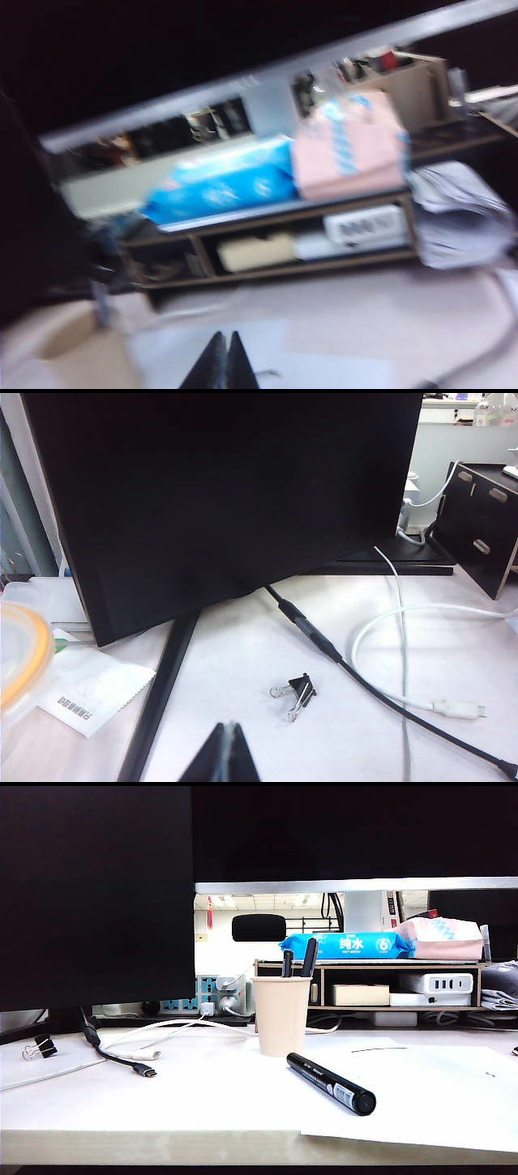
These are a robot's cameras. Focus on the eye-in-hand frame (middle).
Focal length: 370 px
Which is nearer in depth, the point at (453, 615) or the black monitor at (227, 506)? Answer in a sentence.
In the depth comparison of the point at (453, 615) and the black monitor at (227, 506), the closer one is the black monitor at (227, 506).
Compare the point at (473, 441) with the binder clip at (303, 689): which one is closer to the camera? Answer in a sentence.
Of the point at (473, 441) and the binder clip at (303, 689), the one in front from the camera's view is the binder clip at (303, 689).
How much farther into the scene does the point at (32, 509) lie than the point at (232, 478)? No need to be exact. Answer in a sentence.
From the viewpoint, the point at (32, 509) is farther than the point at (232, 478) by approximately 91 mm.
